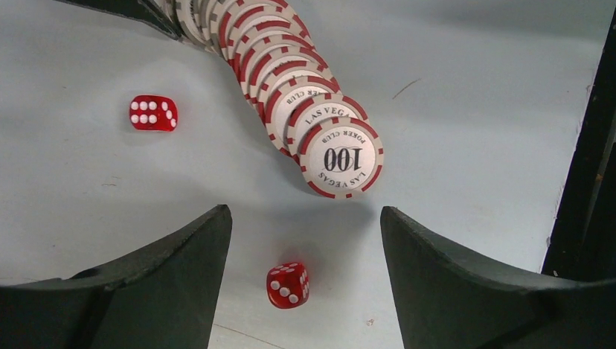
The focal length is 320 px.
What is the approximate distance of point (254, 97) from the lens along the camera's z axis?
0.14 m

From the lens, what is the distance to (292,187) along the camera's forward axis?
0.17m

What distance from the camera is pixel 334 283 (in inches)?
6.53

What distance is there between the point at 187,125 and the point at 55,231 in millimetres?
110

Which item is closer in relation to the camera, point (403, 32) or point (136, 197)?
point (403, 32)

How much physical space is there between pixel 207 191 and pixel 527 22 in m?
0.17

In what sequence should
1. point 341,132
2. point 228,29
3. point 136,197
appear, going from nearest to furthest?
1. point 341,132
2. point 228,29
3. point 136,197

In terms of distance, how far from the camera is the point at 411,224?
11.5 cm

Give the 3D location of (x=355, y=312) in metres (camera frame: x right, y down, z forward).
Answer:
(0.025, 0.071, 0.165)

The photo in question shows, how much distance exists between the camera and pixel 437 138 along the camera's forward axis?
0.501 ft

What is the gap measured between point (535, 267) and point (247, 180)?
146 mm

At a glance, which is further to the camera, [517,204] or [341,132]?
[517,204]

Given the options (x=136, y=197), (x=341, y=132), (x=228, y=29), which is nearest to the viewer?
(x=341, y=132)

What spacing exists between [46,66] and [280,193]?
16.0cm

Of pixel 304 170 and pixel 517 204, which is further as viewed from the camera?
pixel 517 204

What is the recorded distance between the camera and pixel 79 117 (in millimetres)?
186

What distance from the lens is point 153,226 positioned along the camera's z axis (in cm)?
18.2

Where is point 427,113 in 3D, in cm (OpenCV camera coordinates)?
(5.7, -2.9, 15.3)

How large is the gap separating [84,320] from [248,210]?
11.8cm

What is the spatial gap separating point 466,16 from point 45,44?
9.11 inches

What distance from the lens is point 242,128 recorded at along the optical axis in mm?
169

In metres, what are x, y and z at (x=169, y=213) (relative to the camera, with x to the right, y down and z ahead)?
(-0.078, 0.022, 0.179)

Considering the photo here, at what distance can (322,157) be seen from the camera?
0.399ft
